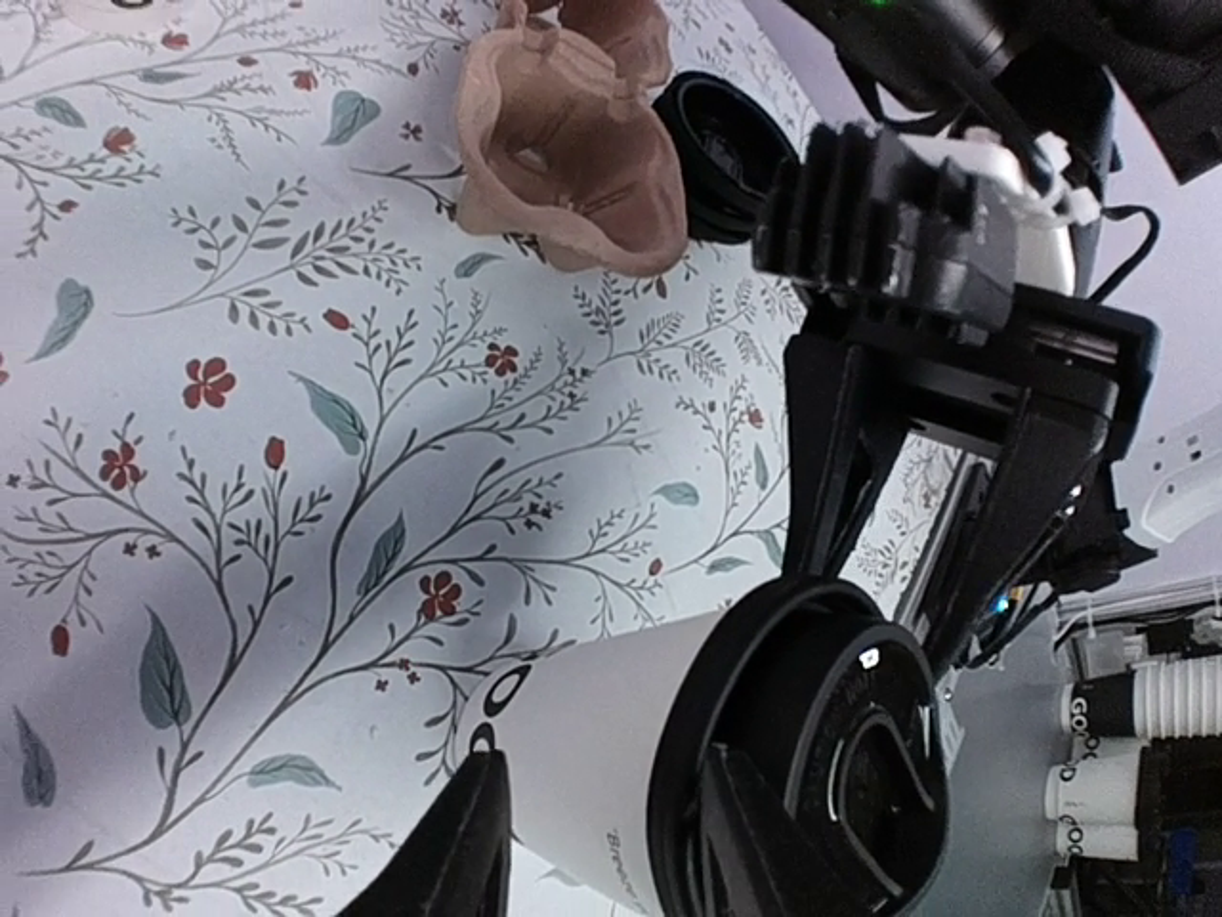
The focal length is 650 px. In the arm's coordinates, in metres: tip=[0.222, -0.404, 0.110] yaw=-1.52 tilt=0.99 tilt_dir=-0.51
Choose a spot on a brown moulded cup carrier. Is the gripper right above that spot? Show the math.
Brown moulded cup carrier: at (573, 127)
Where the gripper would land: (378, 720)
Error right in the image ≈ 0.046 m
Error up in the image ≈ 0.235 m
Image right, in the arm's axes = (cos(yaw), sin(yaw)) = (cos(-1.52), sin(-1.52)) = (0.051, -0.999)
Image up, in the arm's axes = (-sin(yaw), cos(yaw)) = (0.999, 0.051)
Move = error right × image right + error up × image up = 0.046 × (0.051, -0.999) + 0.235 × (0.999, 0.051) = (0.237, -0.034) m
Goal = tip + move = (0.222, -0.404) + (0.237, -0.034) = (0.459, -0.438) m
Distance to move = √(0.237² + (-0.034)²) = 0.239 m
Lined up (within 0.02 m)? 0.239 ≥ 0.02, so no
